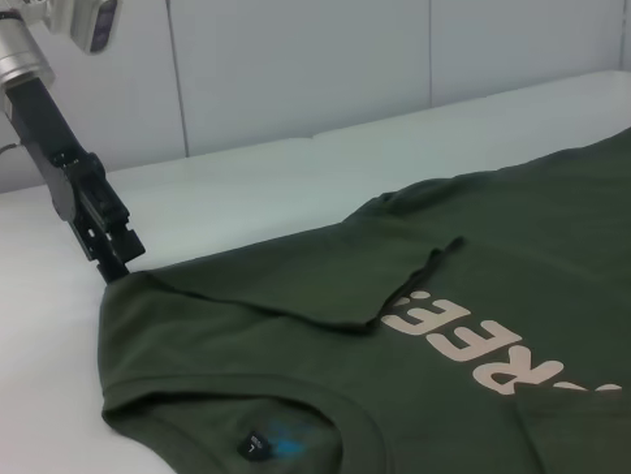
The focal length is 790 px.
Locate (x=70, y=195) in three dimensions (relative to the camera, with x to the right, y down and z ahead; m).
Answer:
(-0.164, -0.028, 0.534)

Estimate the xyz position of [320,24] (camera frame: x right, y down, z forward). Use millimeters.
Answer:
(7, -282, 1042)

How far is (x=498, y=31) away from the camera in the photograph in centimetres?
119.0

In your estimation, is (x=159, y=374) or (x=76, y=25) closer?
(x=159, y=374)

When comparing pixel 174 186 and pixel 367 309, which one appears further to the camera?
pixel 174 186

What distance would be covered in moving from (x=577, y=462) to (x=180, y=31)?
74.5cm

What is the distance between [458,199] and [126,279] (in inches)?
12.60

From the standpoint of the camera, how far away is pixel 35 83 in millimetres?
533

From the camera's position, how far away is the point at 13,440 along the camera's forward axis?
1.397ft

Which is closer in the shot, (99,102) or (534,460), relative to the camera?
(534,460)

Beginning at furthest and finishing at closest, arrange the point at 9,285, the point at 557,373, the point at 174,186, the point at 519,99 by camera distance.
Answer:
1. the point at 519,99
2. the point at 174,186
3. the point at 9,285
4. the point at 557,373

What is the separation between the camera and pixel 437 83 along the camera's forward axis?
1.165 m

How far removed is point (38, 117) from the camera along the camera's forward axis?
526 millimetres

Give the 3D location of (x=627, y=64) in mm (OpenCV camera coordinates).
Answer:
(519, -287, 1310)

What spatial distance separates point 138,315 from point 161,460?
141 millimetres

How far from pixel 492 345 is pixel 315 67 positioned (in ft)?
2.178

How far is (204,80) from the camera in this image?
986 millimetres

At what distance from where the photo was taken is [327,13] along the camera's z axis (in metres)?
1.041

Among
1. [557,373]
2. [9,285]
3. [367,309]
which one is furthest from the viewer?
[9,285]

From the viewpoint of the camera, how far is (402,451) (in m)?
0.377

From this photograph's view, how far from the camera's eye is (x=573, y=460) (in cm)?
36.2

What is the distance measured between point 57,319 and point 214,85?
0.501m

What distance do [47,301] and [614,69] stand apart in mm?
1070
